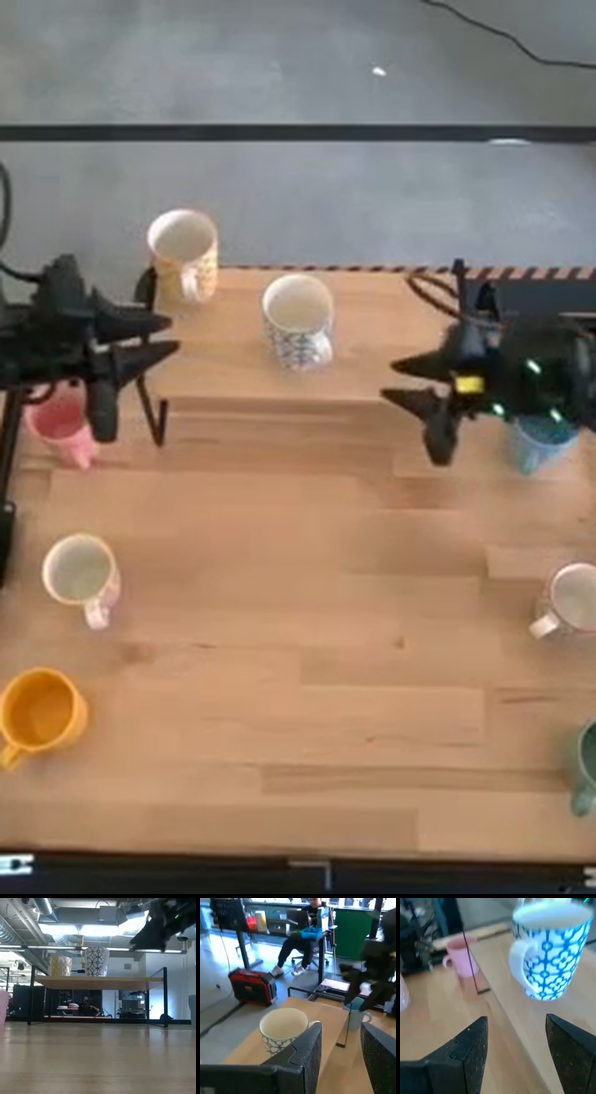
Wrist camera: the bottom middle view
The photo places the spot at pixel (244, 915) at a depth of 2.34 m.
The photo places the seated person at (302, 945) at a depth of 2.78 m.
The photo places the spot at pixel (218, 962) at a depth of 3.68 m.
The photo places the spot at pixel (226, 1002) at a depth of 2.48 m.
